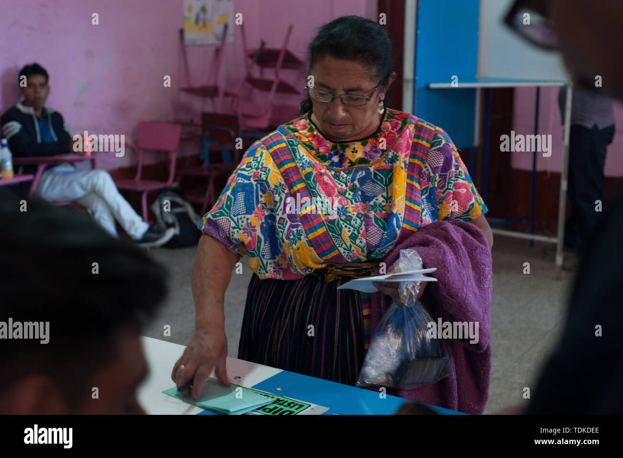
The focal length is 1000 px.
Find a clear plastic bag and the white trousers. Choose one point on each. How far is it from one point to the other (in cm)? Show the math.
Clear plastic bag: at (404, 339), depth ≈ 199.6 cm
White trousers: at (92, 197), depth ≈ 490.0 cm
Offset across the image ≈ 131.9 cm
Depth offset = 490.0 - 199.6 = 290.4 cm
Straight-line distance = √(offset across the image² + depth offset²) = √(131.9² + 290.4²) = 319.0 cm
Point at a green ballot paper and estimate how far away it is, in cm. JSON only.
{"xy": [224, 398], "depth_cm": 181.0}
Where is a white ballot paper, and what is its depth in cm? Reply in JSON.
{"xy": [388, 277], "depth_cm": 188.9}
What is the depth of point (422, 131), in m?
2.169
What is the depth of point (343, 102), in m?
2.134
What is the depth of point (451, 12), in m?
4.235
